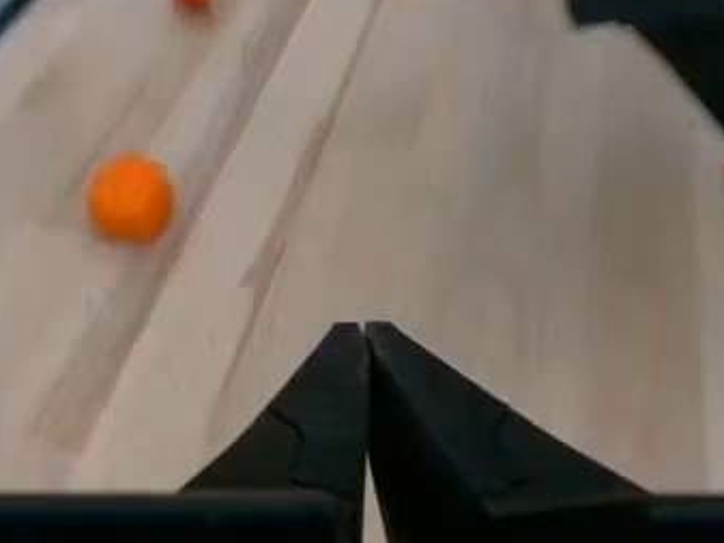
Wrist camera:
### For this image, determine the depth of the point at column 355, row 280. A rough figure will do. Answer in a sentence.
The picture puts the point at column 355, row 280 at a depth of 32 centimetres.

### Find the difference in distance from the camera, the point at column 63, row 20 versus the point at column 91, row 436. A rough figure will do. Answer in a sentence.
The extra depth of the point at column 63, row 20 over the point at column 91, row 436 is 16 centimetres.

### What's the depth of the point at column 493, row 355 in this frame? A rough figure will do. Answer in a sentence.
From the viewpoint of this photo, the point at column 493, row 355 is 30 centimetres away.

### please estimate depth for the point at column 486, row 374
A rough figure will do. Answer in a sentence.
The estimated depth of the point at column 486, row 374 from the camera is 30 centimetres.

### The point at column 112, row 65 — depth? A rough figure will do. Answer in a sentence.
The estimated depth of the point at column 112, row 65 from the camera is 41 centimetres.

